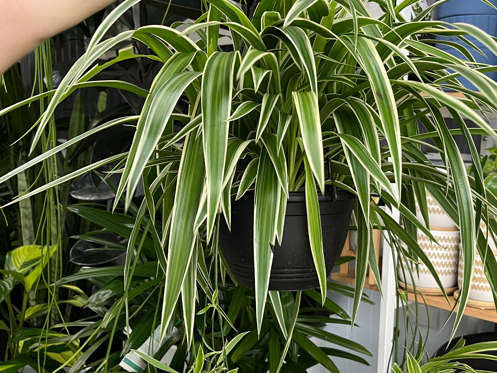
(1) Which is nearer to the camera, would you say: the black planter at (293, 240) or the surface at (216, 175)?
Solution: surface at (216, 175)
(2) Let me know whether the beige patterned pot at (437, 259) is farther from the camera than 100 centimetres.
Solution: yes
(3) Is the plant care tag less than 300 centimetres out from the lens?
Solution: yes
